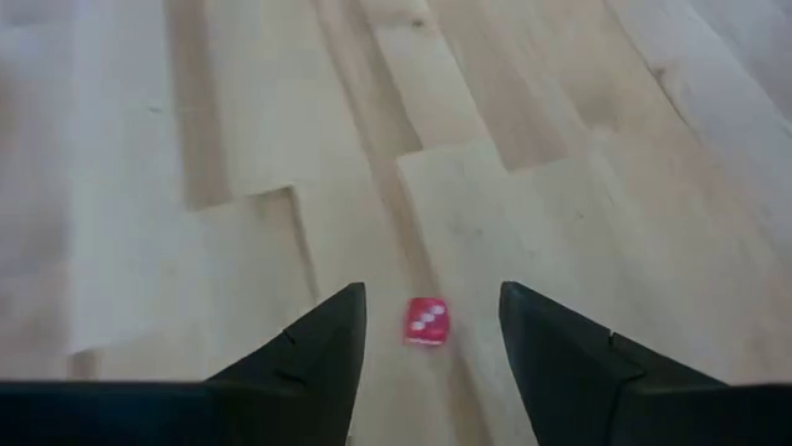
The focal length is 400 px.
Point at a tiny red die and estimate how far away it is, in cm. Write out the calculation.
Location: (425, 319)
Edge pixels: (426, 297), (426, 345)
Size in pixels = 345 - 297 = 48 px
Actual size ≈ 1.6 cm
Distance from the camera = focal length · actual size / size in pixels = 400 · 1.6 / 48 = 13.3 cm
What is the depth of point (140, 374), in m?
0.134
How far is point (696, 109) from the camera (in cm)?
18.2
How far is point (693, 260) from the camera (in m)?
0.153
